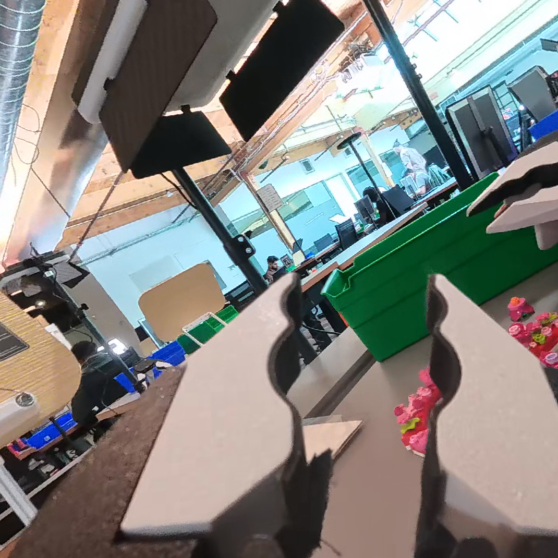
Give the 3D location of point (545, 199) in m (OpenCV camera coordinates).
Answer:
(0.199, -0.059, 0.286)

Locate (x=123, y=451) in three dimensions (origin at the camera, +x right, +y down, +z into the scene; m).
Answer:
(-0.026, 0.031, 0.078)

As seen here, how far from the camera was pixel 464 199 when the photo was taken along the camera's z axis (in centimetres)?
58.7

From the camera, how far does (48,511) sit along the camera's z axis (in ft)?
0.23

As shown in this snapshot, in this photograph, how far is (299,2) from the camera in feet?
1.83

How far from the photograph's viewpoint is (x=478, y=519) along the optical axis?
58mm

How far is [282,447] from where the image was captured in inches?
2.87

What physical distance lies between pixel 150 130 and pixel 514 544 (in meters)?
0.51

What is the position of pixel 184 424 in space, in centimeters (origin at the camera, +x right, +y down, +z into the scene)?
(-1.7, 2.8, 8.1)

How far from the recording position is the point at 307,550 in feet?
0.76

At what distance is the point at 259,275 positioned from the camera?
2.181 ft

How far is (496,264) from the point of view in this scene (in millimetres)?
411

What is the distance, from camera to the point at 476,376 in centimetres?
8.2
